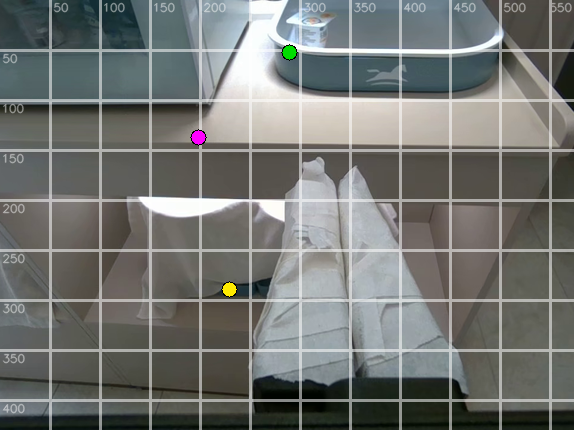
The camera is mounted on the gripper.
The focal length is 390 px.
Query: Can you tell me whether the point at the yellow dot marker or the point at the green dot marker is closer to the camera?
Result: the point at the green dot marker
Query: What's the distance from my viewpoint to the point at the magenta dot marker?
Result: 487 millimetres
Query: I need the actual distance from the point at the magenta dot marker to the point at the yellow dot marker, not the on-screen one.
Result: 469 millimetres
